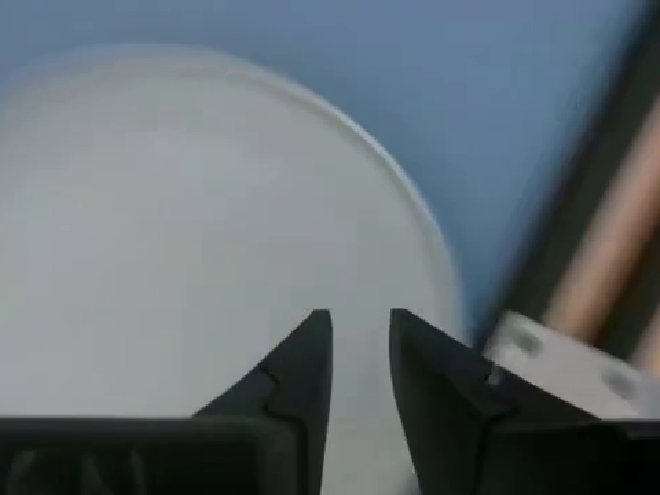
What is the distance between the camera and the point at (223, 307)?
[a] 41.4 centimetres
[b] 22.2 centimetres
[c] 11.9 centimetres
b
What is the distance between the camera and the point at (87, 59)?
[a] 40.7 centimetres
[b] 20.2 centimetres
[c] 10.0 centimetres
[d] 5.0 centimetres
b
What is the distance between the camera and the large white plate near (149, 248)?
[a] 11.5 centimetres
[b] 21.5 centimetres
b
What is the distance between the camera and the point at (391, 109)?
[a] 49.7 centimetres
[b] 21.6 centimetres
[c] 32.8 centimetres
b
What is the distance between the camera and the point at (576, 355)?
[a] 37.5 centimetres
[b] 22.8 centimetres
b
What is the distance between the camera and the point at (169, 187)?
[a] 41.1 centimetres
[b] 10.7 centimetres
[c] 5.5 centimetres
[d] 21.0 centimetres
d
